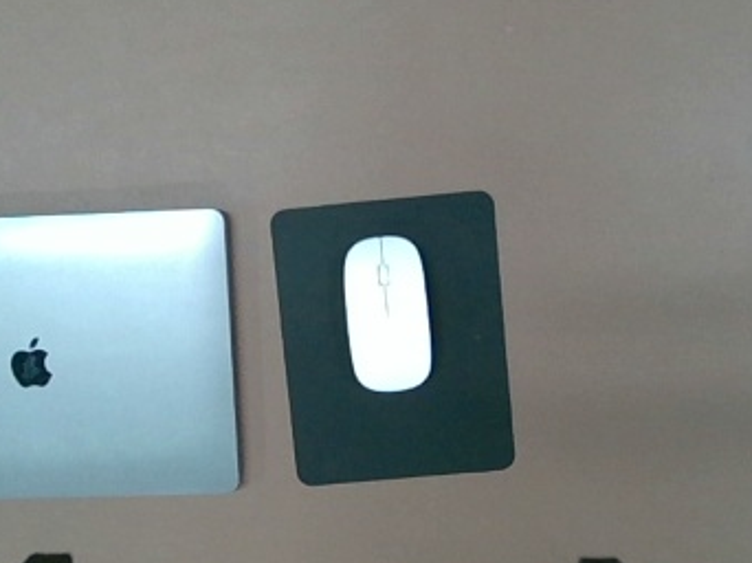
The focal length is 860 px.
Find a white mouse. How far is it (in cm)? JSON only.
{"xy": [383, 276], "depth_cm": 61.4}
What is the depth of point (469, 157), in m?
0.622
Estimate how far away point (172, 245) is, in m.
0.620
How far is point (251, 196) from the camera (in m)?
0.626
